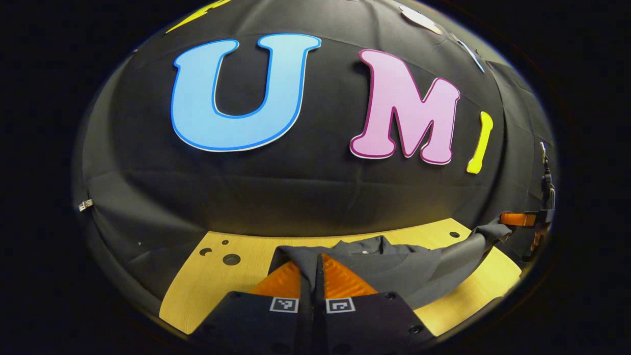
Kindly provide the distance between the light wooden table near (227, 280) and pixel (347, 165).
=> 449 mm
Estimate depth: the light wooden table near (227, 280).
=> 293 mm
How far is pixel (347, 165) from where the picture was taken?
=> 360 mm
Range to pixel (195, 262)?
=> 318 mm
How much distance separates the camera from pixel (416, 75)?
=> 273 mm
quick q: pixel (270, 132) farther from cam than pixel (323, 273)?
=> yes
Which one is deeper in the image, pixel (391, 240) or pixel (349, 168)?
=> pixel (391, 240)
